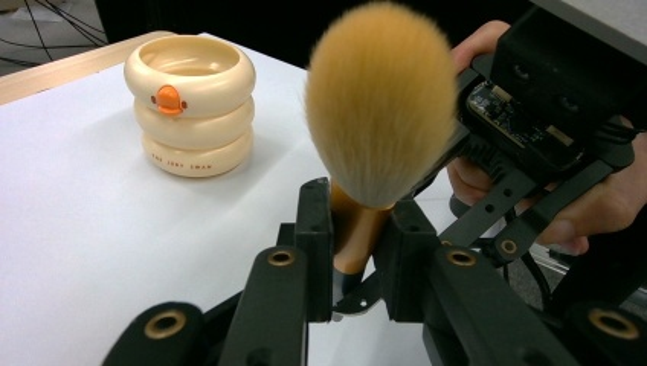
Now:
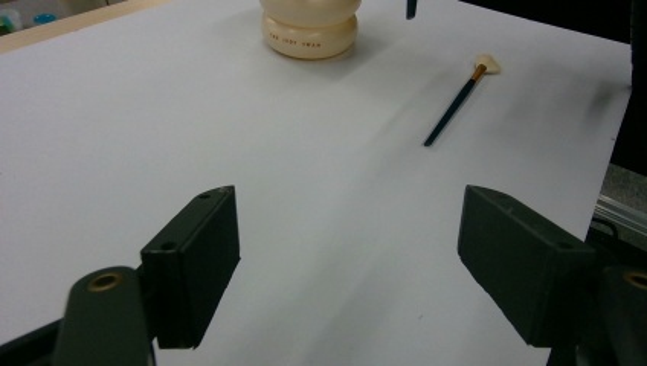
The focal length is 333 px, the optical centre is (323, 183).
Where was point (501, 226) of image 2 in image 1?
on the gripper
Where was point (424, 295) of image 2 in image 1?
out of view
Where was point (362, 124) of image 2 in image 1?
hidden
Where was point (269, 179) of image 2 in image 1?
out of view
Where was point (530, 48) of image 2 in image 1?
hidden
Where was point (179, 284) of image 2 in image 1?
on the gripper
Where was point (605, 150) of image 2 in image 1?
hidden
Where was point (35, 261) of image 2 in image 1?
out of view
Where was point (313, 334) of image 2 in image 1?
out of view
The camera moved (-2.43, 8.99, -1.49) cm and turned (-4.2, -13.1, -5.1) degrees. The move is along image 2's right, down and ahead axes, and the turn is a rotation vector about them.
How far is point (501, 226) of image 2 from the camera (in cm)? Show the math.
In image 1: it moves with the camera, so can't triangulate
Depth ≈ 8.4 cm
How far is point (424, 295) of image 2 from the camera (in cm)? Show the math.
In image 1: out of view, so can't triangulate
Depth ≈ 18.2 cm
